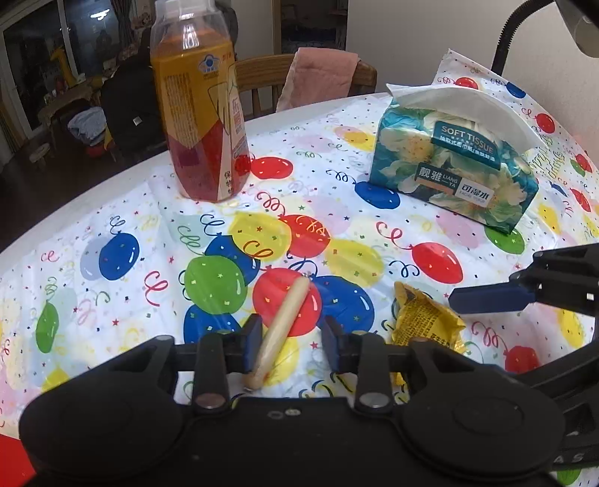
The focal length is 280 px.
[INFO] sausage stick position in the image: 279,330
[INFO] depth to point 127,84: 108.9cm.
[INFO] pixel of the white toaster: Not in the image.
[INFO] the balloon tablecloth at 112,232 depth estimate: 22.3cm.
